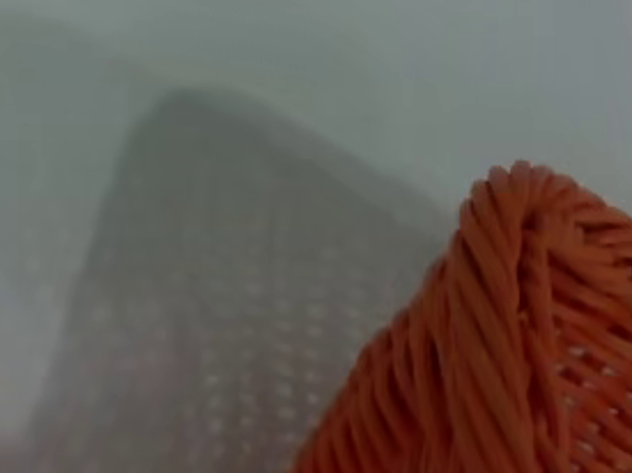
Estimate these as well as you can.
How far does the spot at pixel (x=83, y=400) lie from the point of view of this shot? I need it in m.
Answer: 0.238 m
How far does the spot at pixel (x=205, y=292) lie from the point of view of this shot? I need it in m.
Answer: 0.264 m
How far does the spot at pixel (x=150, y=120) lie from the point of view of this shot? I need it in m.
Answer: 0.262 m
